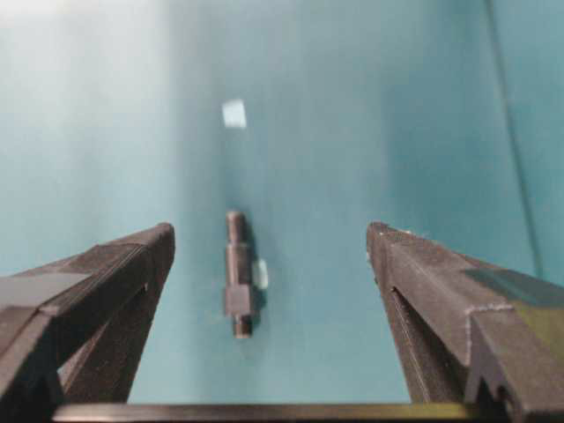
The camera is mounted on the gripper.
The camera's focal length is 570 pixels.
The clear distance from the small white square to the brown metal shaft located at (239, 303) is 1.9 in.
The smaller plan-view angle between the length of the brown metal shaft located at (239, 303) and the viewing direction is 1°.
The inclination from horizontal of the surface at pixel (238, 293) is 10°.
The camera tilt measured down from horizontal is 81°.
